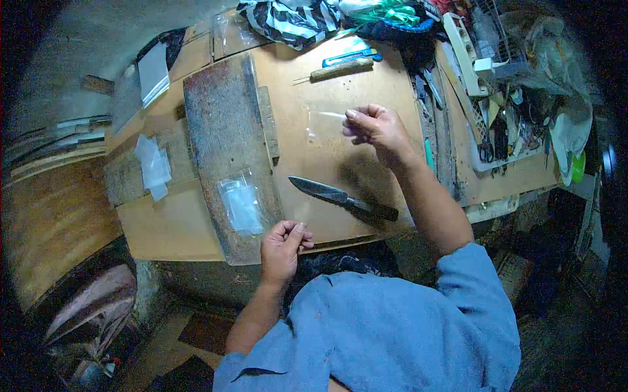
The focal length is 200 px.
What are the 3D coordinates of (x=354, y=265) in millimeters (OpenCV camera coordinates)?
(105, 159, 428)

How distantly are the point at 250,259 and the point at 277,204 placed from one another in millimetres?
161

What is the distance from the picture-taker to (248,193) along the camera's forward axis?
0.41m

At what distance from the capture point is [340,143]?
1.369 feet

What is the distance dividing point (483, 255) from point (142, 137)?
33.12 inches

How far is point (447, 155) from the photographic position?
1.325 ft

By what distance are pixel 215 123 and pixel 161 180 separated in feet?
0.76

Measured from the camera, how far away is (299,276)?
46.2cm

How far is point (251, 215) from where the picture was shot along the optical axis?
42.0 cm

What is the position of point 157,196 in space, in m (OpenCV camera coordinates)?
(-0.421, 0.002, 0.449)

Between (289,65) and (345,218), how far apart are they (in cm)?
37.8

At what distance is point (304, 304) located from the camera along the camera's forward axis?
12.44 inches

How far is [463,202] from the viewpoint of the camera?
0.42 m

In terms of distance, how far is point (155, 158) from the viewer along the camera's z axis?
41.5cm

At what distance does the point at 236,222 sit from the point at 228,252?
9.8 cm

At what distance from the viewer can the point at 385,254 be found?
1.337 ft

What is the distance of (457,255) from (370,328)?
0.19 m

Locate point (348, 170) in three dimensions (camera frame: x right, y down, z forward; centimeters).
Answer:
(8.7, -5.4, 42.6)
